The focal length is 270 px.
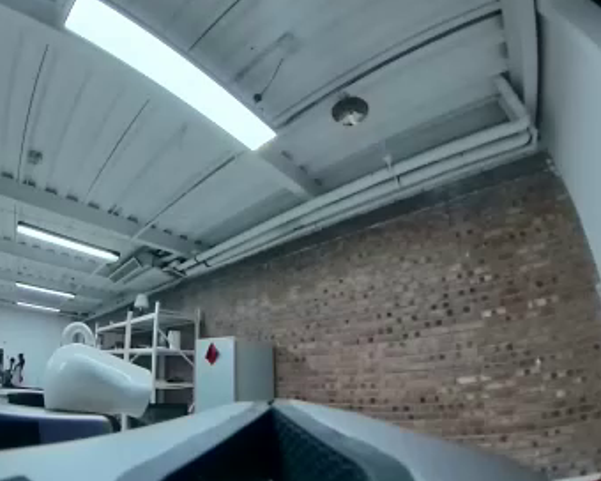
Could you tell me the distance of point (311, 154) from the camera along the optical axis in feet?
7.023

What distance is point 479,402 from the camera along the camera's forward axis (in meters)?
1.381

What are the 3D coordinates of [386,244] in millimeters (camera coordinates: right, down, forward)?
(690, 30, 2123)

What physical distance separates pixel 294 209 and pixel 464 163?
131.9 cm

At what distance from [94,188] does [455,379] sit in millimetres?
3359

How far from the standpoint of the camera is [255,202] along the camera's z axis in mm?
2673

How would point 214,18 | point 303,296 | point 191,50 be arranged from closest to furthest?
point 214,18
point 191,50
point 303,296

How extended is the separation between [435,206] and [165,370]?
3879 millimetres

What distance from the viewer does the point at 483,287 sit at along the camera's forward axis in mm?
1624

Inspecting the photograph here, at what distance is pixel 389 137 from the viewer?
200.5cm

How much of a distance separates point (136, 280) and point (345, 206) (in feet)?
11.722

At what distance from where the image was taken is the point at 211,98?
121.2 cm

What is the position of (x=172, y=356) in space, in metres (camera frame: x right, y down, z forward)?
(-1.790, 1.621, 3.286)

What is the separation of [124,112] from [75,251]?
9.530 feet

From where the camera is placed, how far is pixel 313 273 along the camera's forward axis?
7.950ft

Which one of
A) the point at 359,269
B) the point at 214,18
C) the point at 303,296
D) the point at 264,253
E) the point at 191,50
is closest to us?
the point at 214,18

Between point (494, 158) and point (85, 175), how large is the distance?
3.267 m

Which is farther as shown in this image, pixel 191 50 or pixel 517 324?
pixel 517 324

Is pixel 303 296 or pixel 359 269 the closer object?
pixel 359 269

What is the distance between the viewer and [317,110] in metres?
1.754

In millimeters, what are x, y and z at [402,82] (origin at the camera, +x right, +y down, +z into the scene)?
(660, -1017, 1569)

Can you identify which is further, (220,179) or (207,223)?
(207,223)

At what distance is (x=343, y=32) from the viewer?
1280 mm
